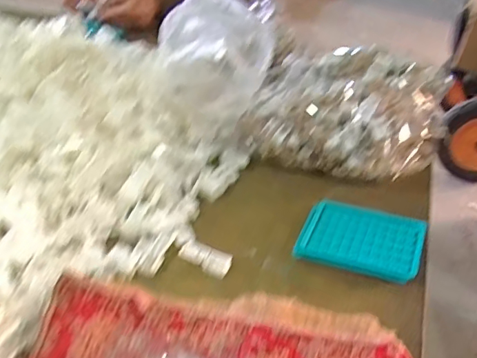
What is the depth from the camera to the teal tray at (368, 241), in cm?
56.4
